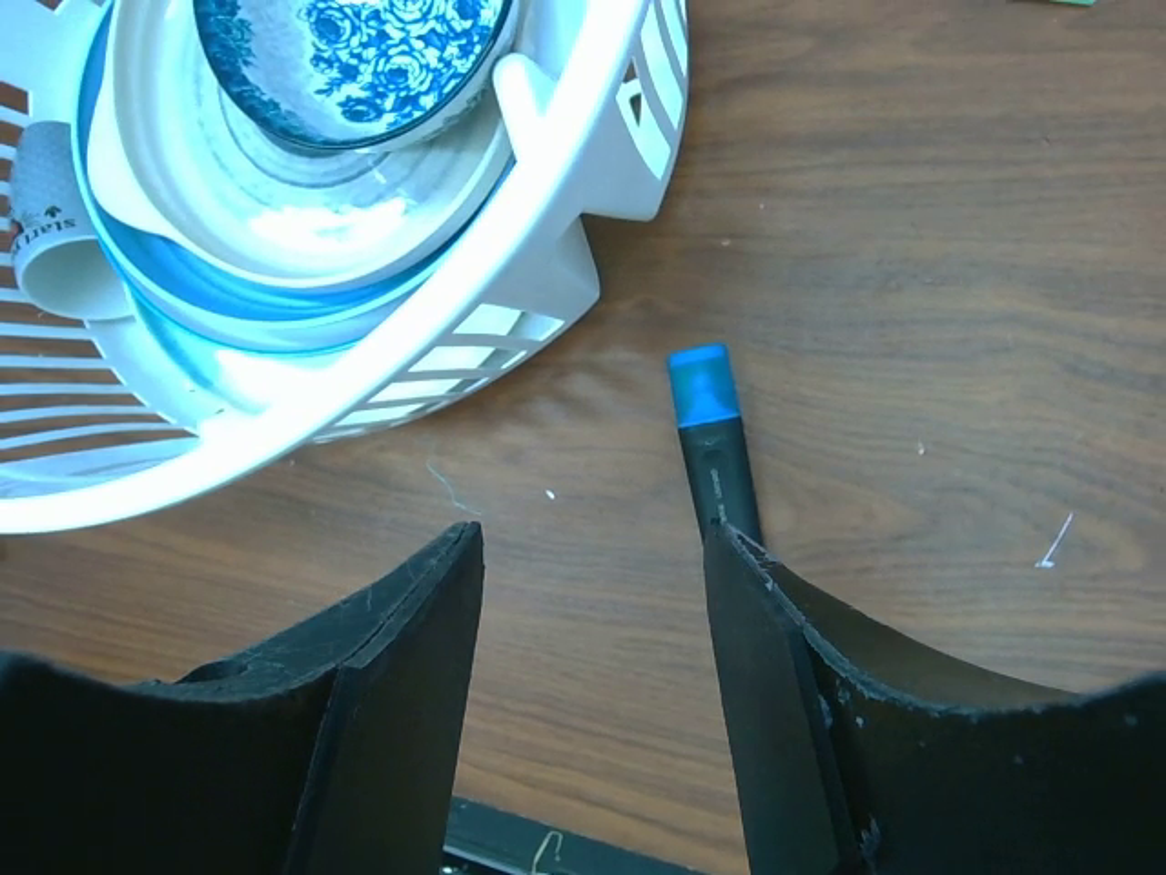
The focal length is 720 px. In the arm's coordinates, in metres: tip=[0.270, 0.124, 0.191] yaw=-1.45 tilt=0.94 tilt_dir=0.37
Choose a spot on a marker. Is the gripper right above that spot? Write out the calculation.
Marker: pixel (711, 427)
Going straight down, the gripper lands at: (716, 499)
Offset right in the image ≈ -0.001 m
Offset up in the image ≈ 0.030 m
Image right, in the arm's axes = (cos(yaw), sin(yaw)) = (cos(-1.45), sin(-1.45)) = (0.121, -0.993)
Image up, in the arm's axes = (-sin(yaw), cos(yaw)) = (0.993, 0.121)
Move = offset right × image right + offset up × image up = -0.001 × (0.121, -0.993) + 0.030 × (0.993, 0.121) = (0.030, 0.005) m
Goal = tip + move = (0.270, 0.124) + (0.030, 0.005) = (0.300, 0.129) m
Length of the move = √(0.030² + 0.005²) = 0.030 m
Lined up (within 0.02 m)? 0.030 ≥ 0.02, so no
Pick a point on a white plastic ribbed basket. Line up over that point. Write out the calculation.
White plastic ribbed basket: pixel (112, 436)
Going straight down, the gripper lands at: (716, 499)
Offset right in the image ≈ -0.275 m
Offset up in the image ≈ 0.027 m
Image right, in the arm's axes = (cos(yaw), sin(yaw)) = (cos(-1.45), sin(-1.45)) = (0.121, -0.993)
Image up, in the arm's axes = (-sin(yaw), cos(yaw)) = (0.993, 0.121)
Move = offset right × image right + offset up × image up = -0.275 × (0.121, -0.993) + 0.027 × (0.993, 0.121) = (-0.006, 0.276) m
Goal = tip + move = (0.270, 0.124) + (-0.006, 0.276) = (0.264, 0.400) m
Length of the move = √((-0.006)² + 0.276²) = 0.276 m
Already lined up (within 0.02 m)? 0.276 ≥ 0.02, so no
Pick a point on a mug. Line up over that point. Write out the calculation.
Mug: pixel (66, 277)
Going straight down, the gripper lands at: (716, 499)
Offset right in the image ≈ -0.319 m
Offset up in the image ≈ 0.108 m
Image right, in the arm's axes = (cos(yaw), sin(yaw)) = (cos(-1.45), sin(-1.45)) = (0.121, -0.993)
Image up, in the arm's axes = (-sin(yaw), cos(yaw)) = (0.993, 0.121)
Move = offset right × image right + offset up × image up = -0.319 × (0.121, -0.993) + 0.108 × (0.993, 0.121) = (0.069, 0.330) m
Goal = tip + move = (0.270, 0.124) + (0.069, 0.330) = (0.339, 0.454) m
Length of the move = √(0.069² + 0.330²) = 0.337 m
Already lined up (within 0.02 m)? 0.337 ≥ 0.02, so no
